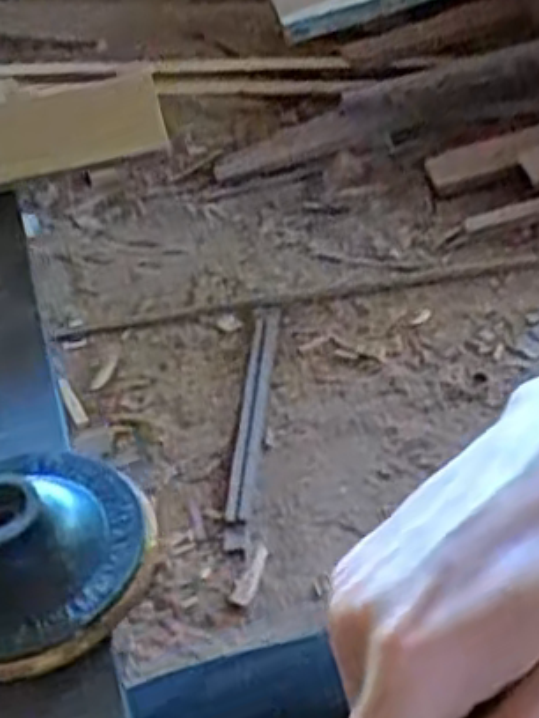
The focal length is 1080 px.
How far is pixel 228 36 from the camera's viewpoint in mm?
2196

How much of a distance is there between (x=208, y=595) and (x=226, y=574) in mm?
35

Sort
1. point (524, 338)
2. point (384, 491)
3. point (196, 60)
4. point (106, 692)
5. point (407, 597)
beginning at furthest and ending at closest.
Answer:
1. point (196, 60)
2. point (524, 338)
3. point (384, 491)
4. point (106, 692)
5. point (407, 597)

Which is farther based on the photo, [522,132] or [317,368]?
[522,132]

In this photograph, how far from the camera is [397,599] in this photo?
0.857ft

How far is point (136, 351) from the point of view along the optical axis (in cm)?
157.1

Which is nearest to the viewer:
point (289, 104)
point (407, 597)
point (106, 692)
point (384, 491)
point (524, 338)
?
point (407, 597)

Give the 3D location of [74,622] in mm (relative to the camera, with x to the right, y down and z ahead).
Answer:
(-62, 84, 341)

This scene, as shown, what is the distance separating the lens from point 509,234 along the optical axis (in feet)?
5.30

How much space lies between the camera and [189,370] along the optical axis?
1.53 m

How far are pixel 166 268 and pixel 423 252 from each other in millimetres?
401

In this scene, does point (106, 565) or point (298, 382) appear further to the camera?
point (298, 382)

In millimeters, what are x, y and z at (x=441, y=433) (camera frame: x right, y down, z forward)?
(221, 96, 1369)

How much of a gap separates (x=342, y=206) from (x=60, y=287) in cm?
46.0

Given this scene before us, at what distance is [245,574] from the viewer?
1266mm

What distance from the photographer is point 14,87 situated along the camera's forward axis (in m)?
1.97

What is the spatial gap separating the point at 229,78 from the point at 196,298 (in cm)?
55.6

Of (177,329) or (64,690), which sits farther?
(177,329)

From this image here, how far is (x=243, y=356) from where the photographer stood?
1.53 metres

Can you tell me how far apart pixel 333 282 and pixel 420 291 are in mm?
134

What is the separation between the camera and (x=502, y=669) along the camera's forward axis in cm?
25.0

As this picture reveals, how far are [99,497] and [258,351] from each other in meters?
1.16

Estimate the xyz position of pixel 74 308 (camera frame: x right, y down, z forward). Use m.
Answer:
(-0.295, -0.075, 1.681)
